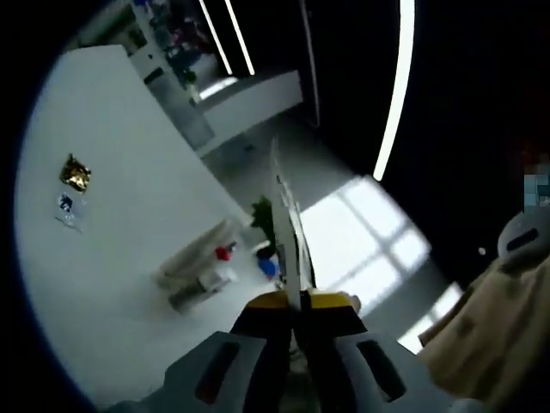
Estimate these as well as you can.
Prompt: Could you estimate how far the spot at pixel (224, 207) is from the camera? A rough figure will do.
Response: Approximately 107 cm.

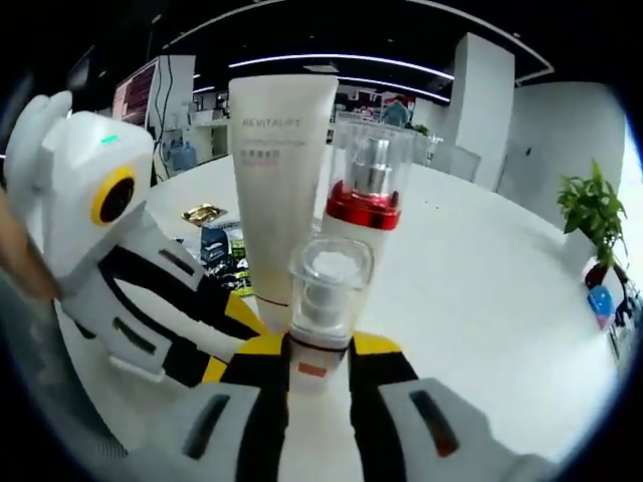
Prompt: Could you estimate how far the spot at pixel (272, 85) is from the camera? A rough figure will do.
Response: Approximately 8 cm.

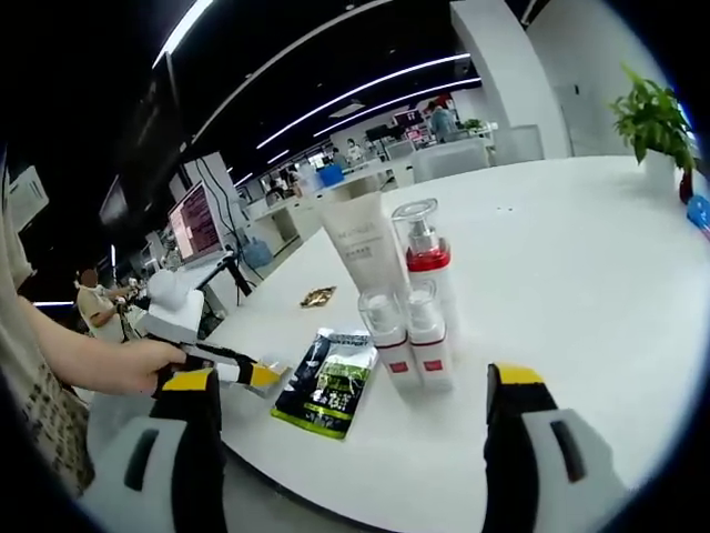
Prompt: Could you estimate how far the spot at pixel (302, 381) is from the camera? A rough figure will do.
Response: Approximately 28 cm.

